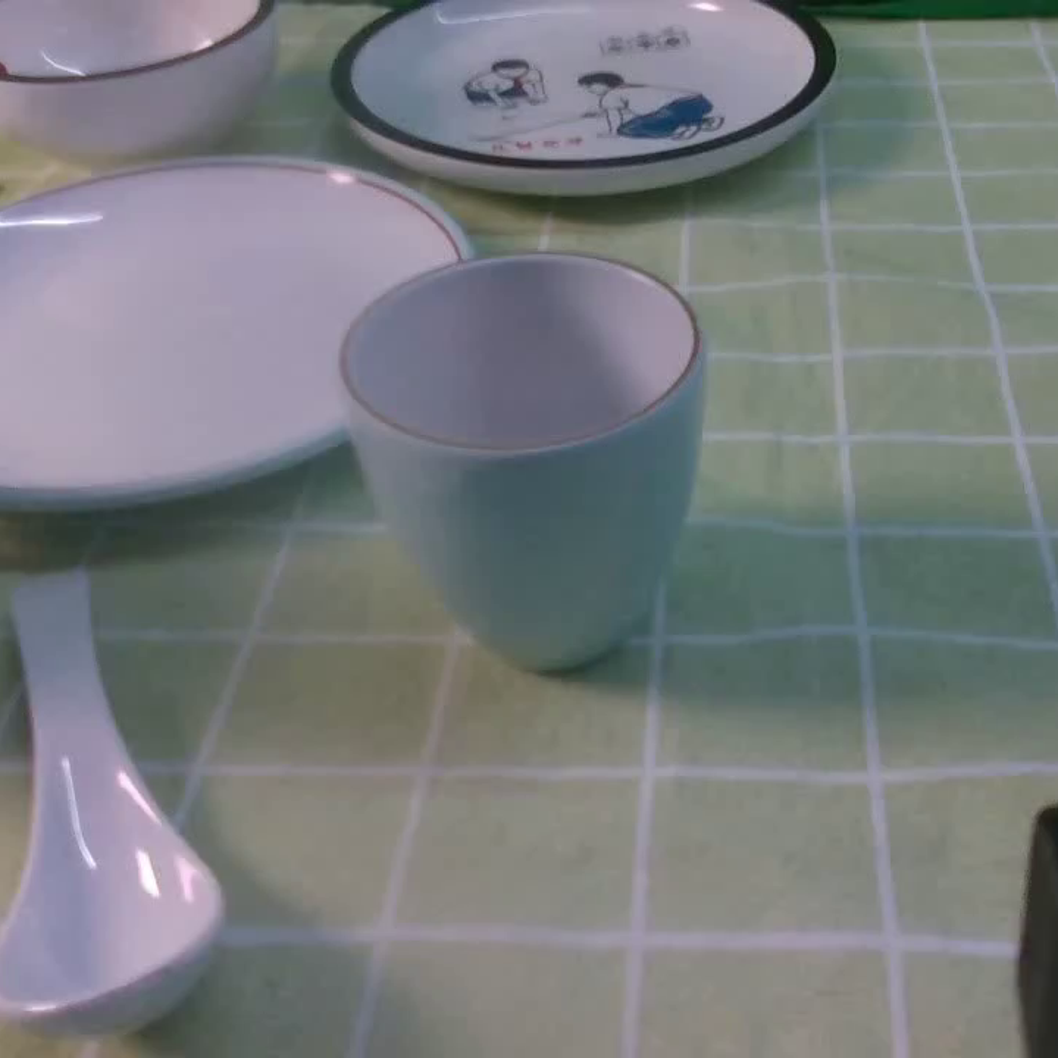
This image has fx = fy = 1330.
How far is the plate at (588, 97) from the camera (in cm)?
48.7
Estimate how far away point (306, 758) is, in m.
0.289
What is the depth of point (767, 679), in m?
0.305
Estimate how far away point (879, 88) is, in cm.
54.3
